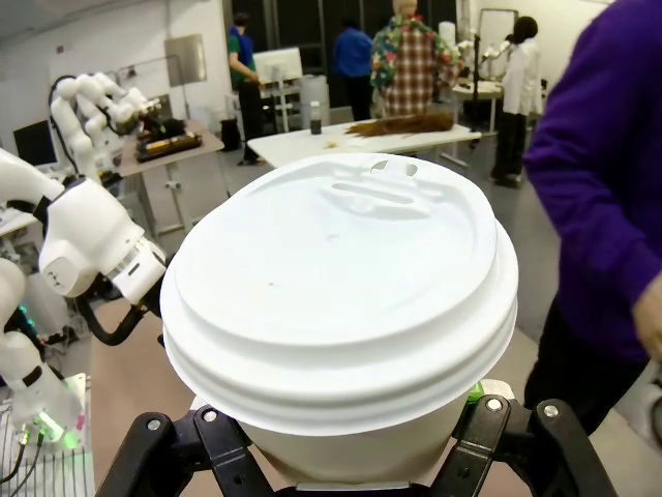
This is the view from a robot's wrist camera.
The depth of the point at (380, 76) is two hundred thirty-three centimetres.
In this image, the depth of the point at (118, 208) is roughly forty-six centimetres.
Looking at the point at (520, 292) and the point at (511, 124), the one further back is the point at (511, 124).
